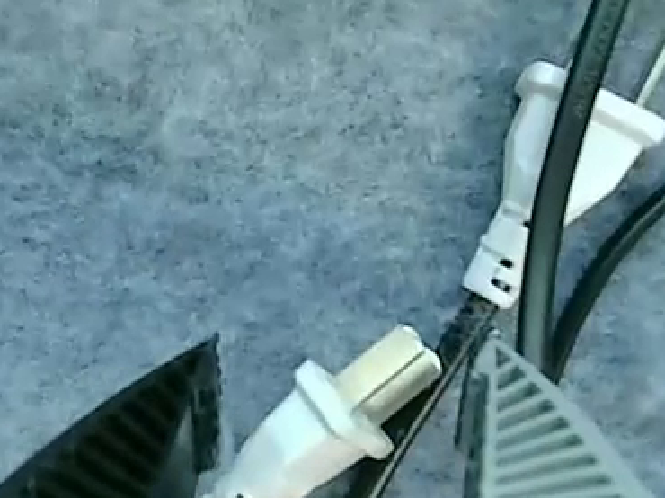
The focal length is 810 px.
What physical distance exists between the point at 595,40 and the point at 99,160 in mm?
101

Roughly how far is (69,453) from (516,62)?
0.125 meters

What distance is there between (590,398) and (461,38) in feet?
0.262

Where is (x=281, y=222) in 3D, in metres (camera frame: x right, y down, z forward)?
(-0.011, -0.006, 0.168)

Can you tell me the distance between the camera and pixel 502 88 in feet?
0.582

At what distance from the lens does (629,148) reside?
17.1 cm

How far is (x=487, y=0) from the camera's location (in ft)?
0.587

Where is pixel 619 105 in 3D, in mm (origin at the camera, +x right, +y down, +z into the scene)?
(57, -29, 169)

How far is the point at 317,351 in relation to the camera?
16.7 cm

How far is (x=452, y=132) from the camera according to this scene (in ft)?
0.575

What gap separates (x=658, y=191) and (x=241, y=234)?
0.288 ft

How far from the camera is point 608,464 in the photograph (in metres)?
0.103

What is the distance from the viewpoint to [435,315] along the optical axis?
17.1 cm

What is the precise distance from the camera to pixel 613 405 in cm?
17.2
